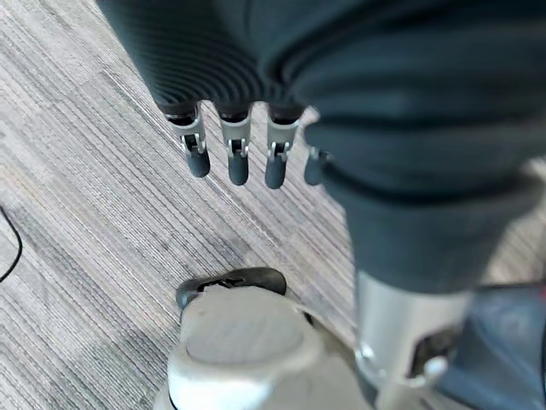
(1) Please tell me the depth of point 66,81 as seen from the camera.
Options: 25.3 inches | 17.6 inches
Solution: 17.6 inches
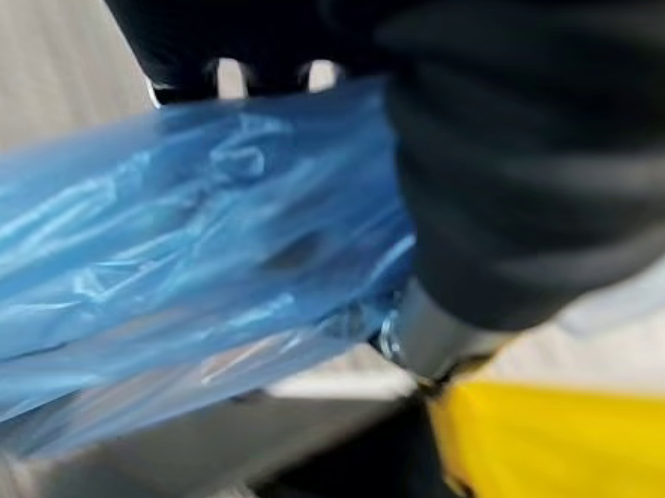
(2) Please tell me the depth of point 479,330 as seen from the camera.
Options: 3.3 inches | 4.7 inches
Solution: 3.3 inches
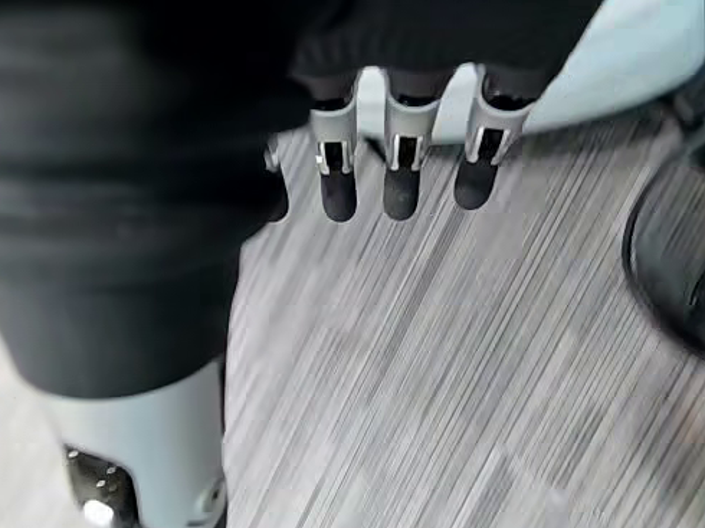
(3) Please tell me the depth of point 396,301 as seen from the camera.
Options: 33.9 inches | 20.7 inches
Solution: 33.9 inches
